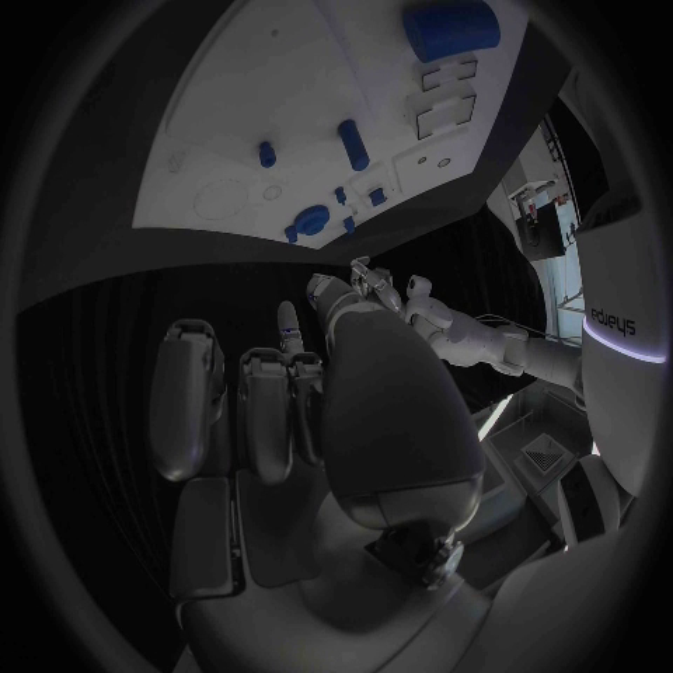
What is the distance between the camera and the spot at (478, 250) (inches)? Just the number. 41.6
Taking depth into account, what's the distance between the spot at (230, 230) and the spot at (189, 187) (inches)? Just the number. 4.3
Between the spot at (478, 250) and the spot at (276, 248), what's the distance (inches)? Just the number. 55.1
